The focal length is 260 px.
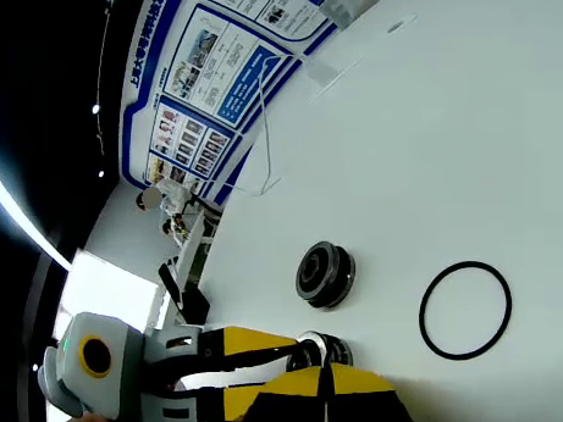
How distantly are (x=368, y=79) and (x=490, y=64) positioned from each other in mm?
205

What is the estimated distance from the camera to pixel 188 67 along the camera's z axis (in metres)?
2.290

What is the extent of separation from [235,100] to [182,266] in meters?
1.761

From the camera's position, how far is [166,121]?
294.3cm

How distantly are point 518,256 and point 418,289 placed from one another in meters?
0.053

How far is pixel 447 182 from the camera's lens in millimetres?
122

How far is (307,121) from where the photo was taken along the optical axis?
47.1 cm

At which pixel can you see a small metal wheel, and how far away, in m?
[324,348], 0.120 m

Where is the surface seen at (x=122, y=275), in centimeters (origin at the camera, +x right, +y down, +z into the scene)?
(-269.0, 93.6, 362.6)

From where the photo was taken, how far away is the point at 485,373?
2.28 inches

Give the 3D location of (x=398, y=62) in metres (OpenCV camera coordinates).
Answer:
(0.132, -0.189, 0.257)

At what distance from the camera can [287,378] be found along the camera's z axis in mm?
88

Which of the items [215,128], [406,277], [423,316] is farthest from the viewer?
[215,128]

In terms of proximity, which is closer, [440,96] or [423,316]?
[423,316]

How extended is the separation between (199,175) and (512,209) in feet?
12.815

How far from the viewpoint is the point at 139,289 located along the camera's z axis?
3.682m

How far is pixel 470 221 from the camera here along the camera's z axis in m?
0.098

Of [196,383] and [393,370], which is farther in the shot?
[196,383]
